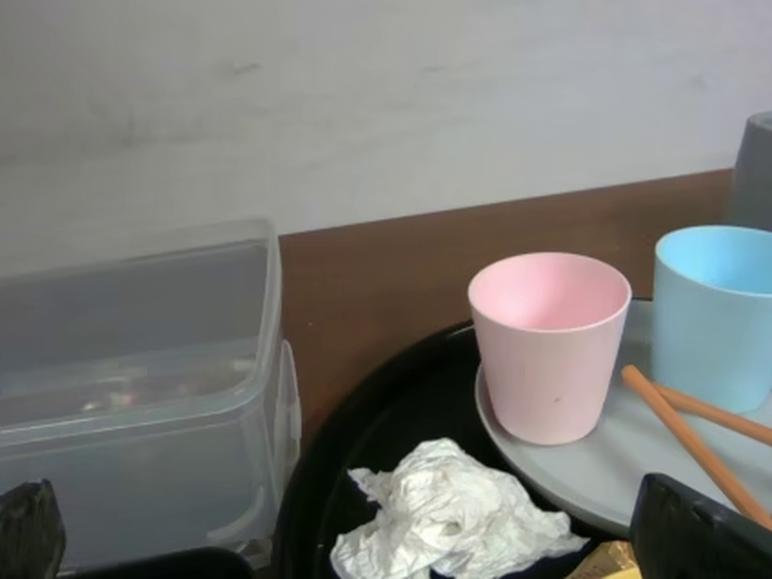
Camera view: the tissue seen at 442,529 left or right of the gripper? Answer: right
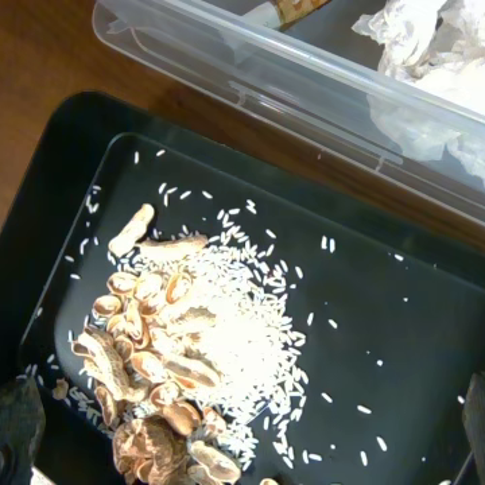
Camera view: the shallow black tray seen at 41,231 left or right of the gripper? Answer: left
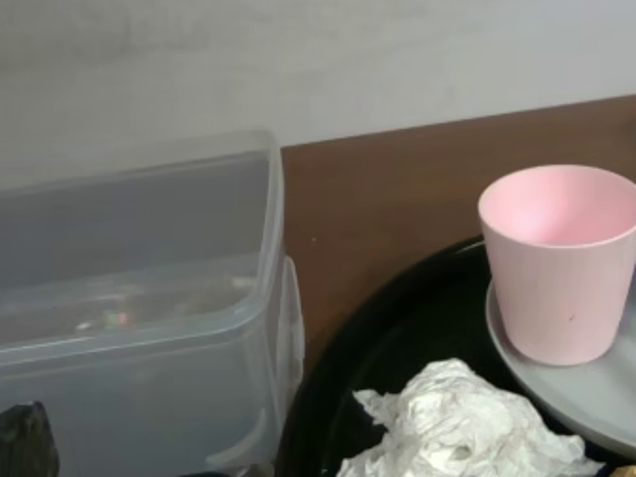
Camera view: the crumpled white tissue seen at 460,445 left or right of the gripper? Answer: right
